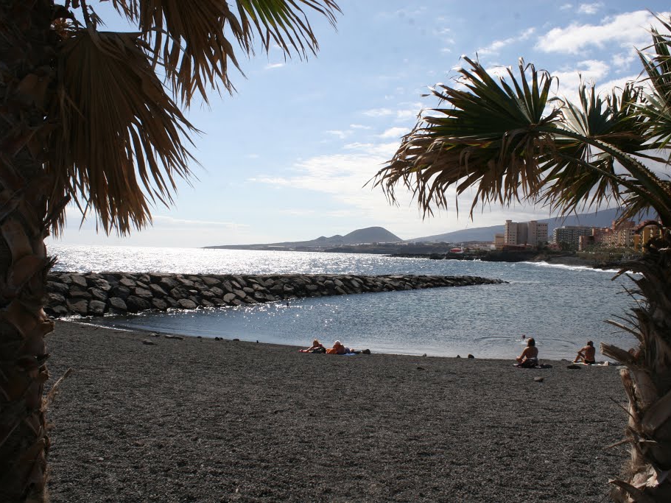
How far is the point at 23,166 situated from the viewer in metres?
2.47

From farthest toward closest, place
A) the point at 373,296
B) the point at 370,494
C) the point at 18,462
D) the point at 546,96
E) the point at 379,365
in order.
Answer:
the point at 373,296, the point at 379,365, the point at 370,494, the point at 546,96, the point at 18,462

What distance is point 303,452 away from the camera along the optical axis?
5.71 metres

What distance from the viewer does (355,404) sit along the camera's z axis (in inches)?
317

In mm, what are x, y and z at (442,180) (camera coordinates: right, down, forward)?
(795, -526, 3713)

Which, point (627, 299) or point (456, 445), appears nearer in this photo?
point (456, 445)

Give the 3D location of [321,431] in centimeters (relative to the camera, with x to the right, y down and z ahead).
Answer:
(-18, 235, 652)

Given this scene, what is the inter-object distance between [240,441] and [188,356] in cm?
645

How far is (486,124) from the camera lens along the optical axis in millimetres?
3370

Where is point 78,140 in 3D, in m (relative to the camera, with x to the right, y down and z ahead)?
(-1.46, -0.63, 2.84)

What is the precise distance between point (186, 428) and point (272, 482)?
6.40ft

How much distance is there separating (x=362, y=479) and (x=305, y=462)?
0.71 meters

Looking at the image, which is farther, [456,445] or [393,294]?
[393,294]

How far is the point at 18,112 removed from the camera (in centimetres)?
250

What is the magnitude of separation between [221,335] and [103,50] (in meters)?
19.0

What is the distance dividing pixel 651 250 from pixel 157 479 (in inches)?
181

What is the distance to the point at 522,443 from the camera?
20.6 feet

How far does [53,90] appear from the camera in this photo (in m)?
2.70

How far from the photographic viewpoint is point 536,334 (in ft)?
77.1

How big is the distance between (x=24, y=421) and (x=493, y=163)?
3.09 m

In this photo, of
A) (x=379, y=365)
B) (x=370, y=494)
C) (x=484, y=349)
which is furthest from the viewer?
(x=484, y=349)

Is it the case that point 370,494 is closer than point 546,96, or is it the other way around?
point 546,96

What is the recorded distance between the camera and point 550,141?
3206 mm
